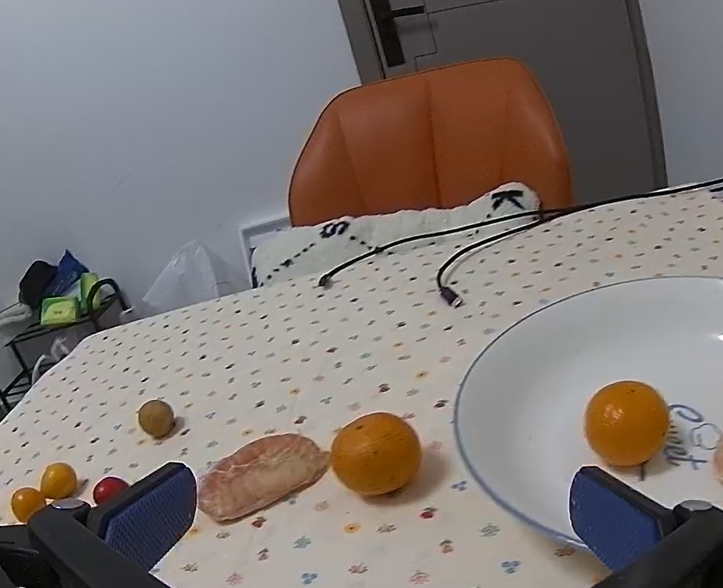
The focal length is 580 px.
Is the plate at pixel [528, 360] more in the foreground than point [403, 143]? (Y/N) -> Y
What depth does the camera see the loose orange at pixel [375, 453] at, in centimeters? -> 26.4 centimeters
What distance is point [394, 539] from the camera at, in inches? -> 9.8 inches
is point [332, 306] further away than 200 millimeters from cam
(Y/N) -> Y
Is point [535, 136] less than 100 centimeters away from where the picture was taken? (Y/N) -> Y
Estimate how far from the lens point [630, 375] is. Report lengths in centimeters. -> 29.2 centimeters
